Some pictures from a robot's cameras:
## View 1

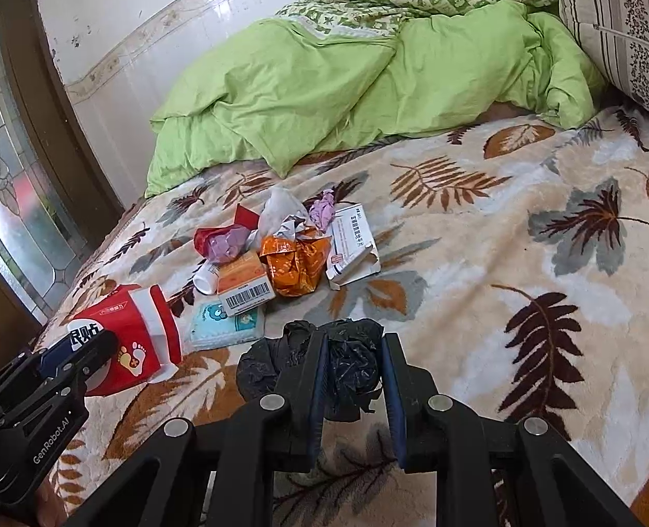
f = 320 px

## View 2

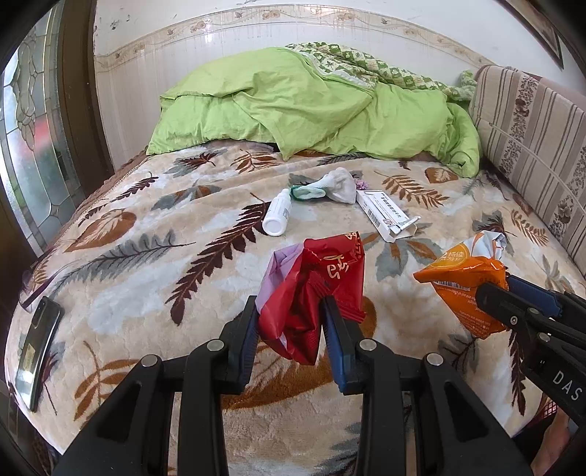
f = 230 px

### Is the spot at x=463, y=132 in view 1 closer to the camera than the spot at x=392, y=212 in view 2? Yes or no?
No

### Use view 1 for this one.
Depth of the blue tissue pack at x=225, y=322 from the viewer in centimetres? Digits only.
27.6

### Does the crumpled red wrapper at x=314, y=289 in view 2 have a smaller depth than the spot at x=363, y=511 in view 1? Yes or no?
Yes

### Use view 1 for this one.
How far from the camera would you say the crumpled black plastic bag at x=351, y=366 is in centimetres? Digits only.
11.5

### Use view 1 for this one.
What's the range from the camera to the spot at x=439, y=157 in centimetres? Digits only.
43.2

